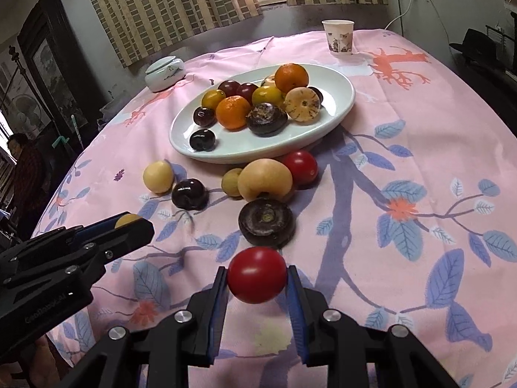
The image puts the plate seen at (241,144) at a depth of 26 centimetres.
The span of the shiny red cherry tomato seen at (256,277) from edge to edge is 3 centimetres.
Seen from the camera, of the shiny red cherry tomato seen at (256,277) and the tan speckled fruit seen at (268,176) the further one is the tan speckled fruit.
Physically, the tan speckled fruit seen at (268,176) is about 4 centimetres in length.
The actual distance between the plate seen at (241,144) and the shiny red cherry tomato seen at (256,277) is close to 19 centimetres.
